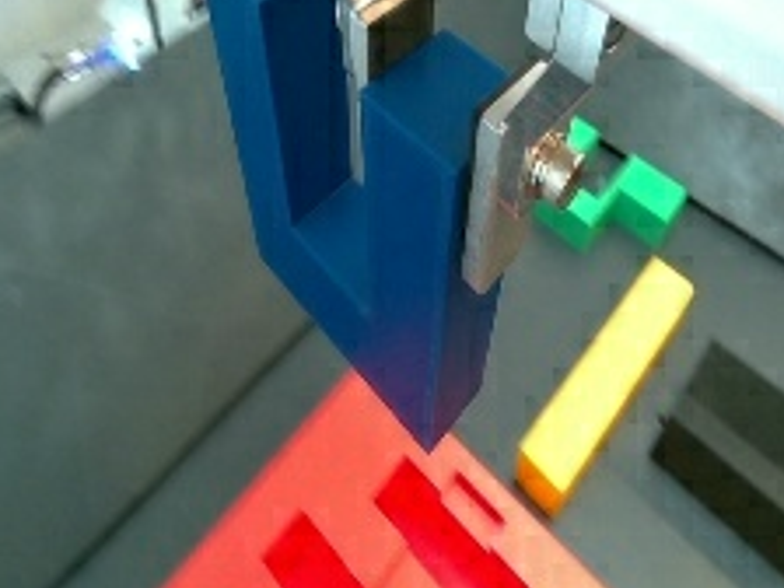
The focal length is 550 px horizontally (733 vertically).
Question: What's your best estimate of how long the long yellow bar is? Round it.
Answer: about 8 inches

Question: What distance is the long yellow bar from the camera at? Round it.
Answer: about 17 inches

